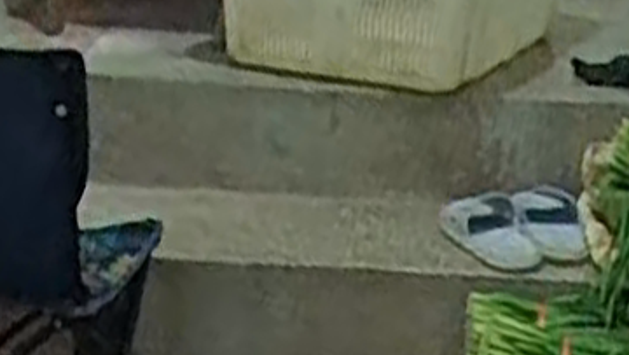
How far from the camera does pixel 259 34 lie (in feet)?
7.84

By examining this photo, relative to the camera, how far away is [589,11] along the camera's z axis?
8.395 feet

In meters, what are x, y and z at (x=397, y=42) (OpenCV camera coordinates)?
(0.141, -0.228, 2.193)

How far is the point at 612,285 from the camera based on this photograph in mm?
1693

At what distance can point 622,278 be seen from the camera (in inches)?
66.41

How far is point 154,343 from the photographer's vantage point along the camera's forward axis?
1.89 meters

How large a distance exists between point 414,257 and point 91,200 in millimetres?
490

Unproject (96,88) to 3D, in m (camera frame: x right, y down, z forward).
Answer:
(-0.376, -0.153, 2.264)

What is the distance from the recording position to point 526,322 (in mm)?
1681

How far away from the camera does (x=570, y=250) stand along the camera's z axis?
1833mm

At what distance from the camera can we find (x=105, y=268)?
1.68 metres

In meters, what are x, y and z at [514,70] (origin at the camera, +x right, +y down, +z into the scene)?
(0.327, -0.174, 2.098)

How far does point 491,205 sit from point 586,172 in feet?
0.50

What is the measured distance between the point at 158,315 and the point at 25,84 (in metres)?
0.57

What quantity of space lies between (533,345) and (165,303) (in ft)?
1.80

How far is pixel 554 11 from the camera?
8.317ft

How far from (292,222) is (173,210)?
0.612ft

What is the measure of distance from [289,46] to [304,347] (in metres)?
0.69
